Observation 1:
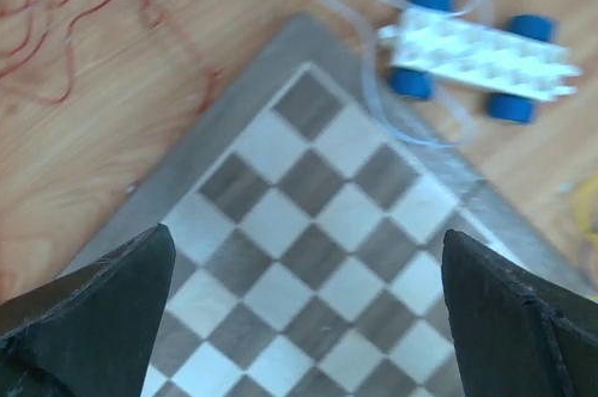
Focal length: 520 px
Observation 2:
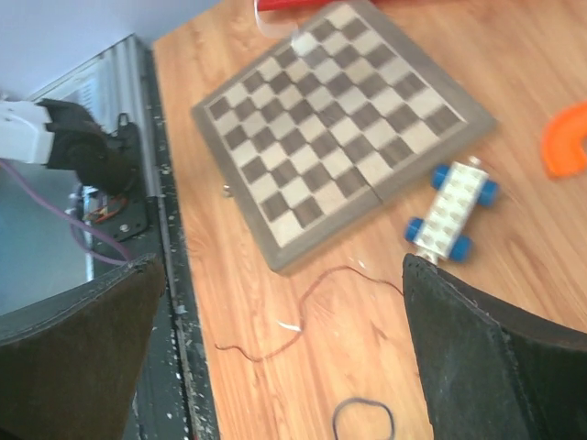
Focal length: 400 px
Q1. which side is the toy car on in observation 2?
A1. right

